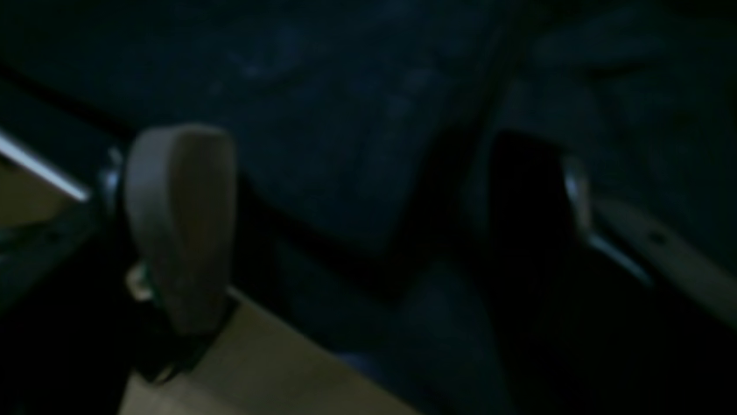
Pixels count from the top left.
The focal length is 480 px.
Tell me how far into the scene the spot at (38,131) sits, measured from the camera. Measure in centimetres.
14.0 cm
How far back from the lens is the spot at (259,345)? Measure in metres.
0.947 m
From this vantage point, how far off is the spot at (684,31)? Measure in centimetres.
14.3 cm
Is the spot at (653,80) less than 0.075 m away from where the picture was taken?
No
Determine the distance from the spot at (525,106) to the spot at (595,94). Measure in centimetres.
2.2 cm
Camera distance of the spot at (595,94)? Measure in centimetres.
14.2 cm
